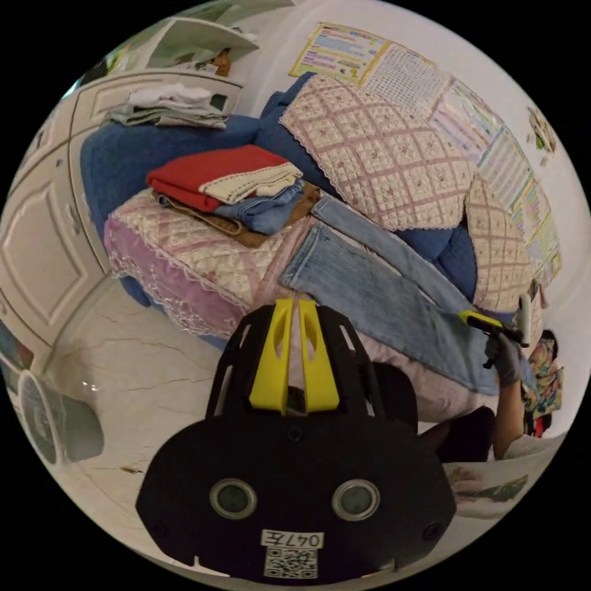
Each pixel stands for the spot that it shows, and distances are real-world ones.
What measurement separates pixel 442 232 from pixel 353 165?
67.9 cm

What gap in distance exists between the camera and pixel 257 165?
507 millimetres

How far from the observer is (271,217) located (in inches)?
16.57

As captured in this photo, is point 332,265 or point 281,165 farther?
point 281,165

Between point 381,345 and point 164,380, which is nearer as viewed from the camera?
point 381,345

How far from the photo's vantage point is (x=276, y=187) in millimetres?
476

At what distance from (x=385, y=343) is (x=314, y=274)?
254 millimetres

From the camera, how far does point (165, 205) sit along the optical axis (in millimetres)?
402

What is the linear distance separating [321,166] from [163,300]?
0.938 metres

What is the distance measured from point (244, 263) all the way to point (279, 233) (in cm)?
17.0

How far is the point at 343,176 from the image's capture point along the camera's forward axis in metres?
0.764

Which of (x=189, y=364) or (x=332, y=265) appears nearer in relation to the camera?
(x=332, y=265)

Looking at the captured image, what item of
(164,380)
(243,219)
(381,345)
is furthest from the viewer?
(164,380)

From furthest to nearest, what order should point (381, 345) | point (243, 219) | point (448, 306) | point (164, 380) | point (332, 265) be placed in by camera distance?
point (164, 380) > point (448, 306) > point (332, 265) > point (381, 345) > point (243, 219)

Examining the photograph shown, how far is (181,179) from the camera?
318 millimetres

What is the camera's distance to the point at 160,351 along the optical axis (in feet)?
2.796

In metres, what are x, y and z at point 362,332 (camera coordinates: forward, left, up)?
(0.403, -0.159, -0.078)

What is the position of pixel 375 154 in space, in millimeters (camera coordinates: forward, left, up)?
(676, -418, 777)

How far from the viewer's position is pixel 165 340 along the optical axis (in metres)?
0.893

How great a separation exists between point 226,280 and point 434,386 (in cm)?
69.1

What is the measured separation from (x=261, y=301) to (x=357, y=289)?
10.25 inches

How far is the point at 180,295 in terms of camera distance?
0.401 meters

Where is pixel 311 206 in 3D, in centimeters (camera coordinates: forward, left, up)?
(66.8, -6.2, 39.1)
